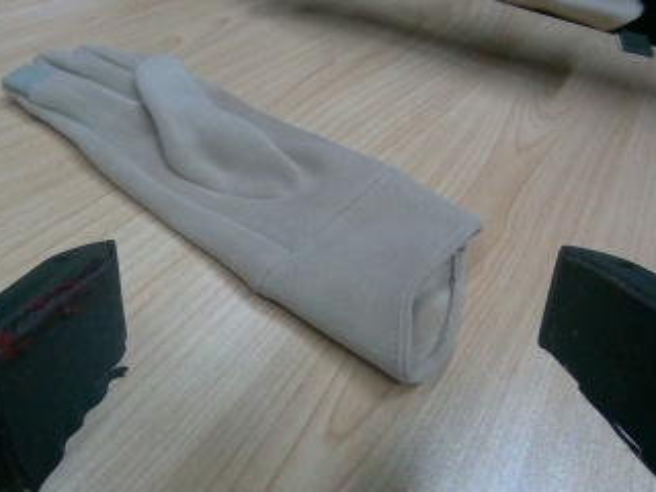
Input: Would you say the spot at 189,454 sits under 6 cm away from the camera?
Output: no
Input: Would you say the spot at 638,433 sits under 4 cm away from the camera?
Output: no
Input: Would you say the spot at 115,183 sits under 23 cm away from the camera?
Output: yes
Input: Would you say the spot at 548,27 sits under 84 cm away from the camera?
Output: yes
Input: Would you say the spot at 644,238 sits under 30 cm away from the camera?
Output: yes
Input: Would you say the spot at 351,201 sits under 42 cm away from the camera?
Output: yes
